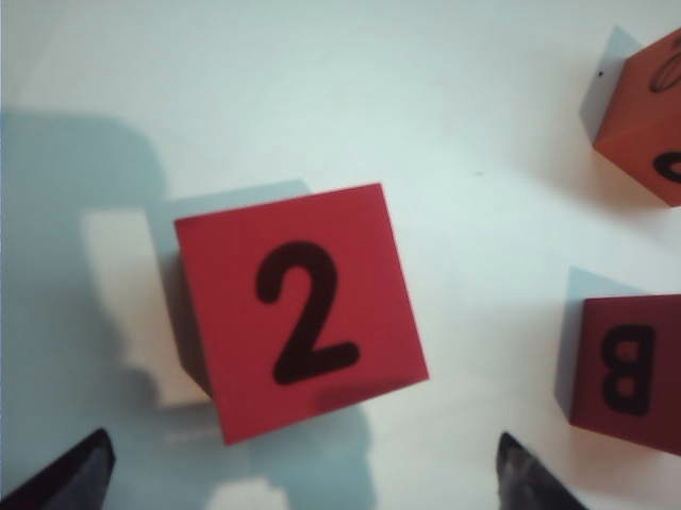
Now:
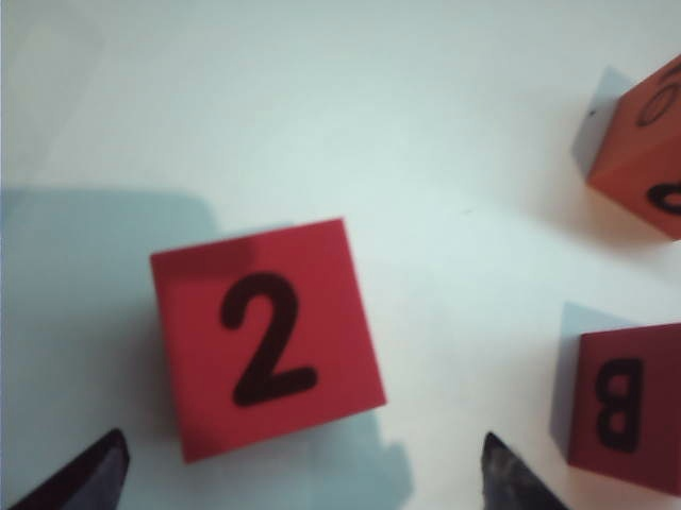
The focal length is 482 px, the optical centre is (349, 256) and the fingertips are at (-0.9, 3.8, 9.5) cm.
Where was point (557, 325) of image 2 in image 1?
[563, 289]
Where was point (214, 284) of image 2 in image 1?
[247, 253]
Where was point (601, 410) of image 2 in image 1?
[607, 374]
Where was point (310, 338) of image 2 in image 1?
[351, 311]
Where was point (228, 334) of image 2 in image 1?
[264, 308]
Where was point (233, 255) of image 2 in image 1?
[265, 222]
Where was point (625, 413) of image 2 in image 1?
[634, 379]
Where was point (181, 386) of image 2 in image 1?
[217, 364]
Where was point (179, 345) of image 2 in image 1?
[211, 321]
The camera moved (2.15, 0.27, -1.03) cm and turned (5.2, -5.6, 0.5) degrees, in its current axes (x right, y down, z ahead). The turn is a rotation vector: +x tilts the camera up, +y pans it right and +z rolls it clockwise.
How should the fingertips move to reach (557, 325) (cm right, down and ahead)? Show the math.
Match in image 1: (563, 289)
Lens distortion: small
With the camera's turn undone = (563, 289) rotated by (-5.2, 5.6, -0.5) degrees = (625, 334)
Parallax in x = 625 - 557 = 68 px
Pixels from centre = 625 - 349 = 276 px
Depth = (focal length · move right - pixels from centre · move ahead) / parallax = (482 · 2.15 - 276 · (-1.03)) / 68 = (1036.3 - (-284.28)) / 68 = 1320.58 / 68 = 19.4 cm
Right of the camera = (x - centre x) · depth / focal length = (557 - 349) · 19.4 / 482 = 8.4 cm
Down from the camera = (y - centre y) · depth / focal length = (325 - 256) · 19.4 / 482 = 2.8 cm
From the fingertips = (right, down, depth) - fingertips = (8.4, 2.8, 19.4) - (-0.9, 3.8, 9.5) = (9.3, -1.0, 9.9) cm
If I closed now, would that point be between the fingertips? no
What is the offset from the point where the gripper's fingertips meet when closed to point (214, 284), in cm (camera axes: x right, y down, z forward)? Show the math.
Match in image 1: (247, 253)
Lens distortion: small
With the camera's turn undone = (247, 253) rotated by (-5.2, 5.6, -0.5) degrees = (295, 297)
Parallax in x = 295 - 214 = 81 px
Pixels from centre = 295 - 349 = -54 px
Depth = (focal length · move right - pixels from centre · move ahead) / parallax = (482 · 2.15 - (-54) · (-1.03)) / 81 = (1036.3 - 55.62) / 81 = 980.68 / 81 = 12.1 cm
Right of the camera = (x - centre x) · depth / focal length = (214 - 349) · 12.1 / 482 = -3.4 cm
Down from the camera = (y - centre y) · depth / focal length = (284 - 256) · 12.1 / 482 = 0.7 cm
From the fingertips = (right, down, depth) - fingertips = (-3.4, 0.7, 12.1) - (-0.9, 3.8, 9.5) = (-2.5, -3.1, 2.6) cm
If I closed now, would that point be between the fingertips? no
